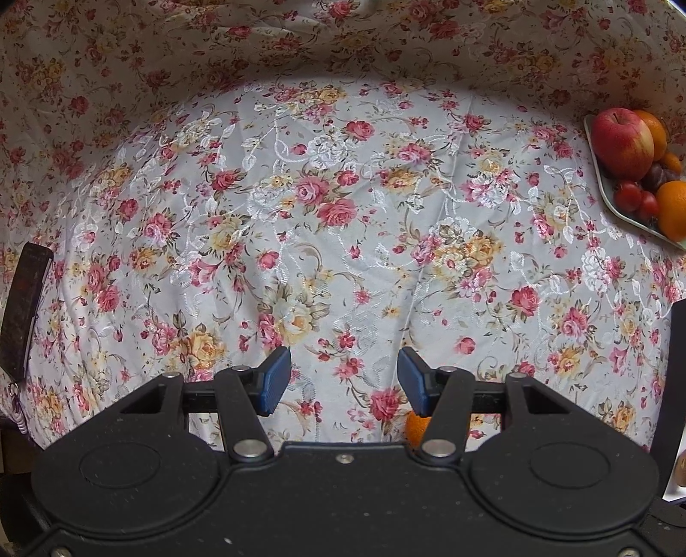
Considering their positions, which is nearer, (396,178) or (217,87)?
(396,178)

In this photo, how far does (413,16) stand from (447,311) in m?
0.276

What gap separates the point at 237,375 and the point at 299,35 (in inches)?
12.31

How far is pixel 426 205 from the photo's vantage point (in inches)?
9.45

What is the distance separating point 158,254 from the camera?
23.8 cm

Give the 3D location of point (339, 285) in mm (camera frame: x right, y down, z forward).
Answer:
(-4, 5, 226)

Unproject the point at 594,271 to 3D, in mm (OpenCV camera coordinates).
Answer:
(218, -6, 219)

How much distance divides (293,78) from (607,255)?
361 millimetres

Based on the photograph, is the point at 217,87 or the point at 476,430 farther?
the point at 217,87

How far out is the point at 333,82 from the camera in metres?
0.285

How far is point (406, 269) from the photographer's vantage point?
22.7 centimetres

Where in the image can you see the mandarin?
(417, 428)

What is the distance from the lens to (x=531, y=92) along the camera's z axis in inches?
10.50

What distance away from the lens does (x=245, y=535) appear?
0.121 ft

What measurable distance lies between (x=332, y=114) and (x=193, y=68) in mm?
189

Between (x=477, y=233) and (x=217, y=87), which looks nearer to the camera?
(x=477, y=233)

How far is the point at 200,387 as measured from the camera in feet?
0.298

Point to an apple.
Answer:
[622,143]

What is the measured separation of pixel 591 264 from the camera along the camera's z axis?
221 millimetres
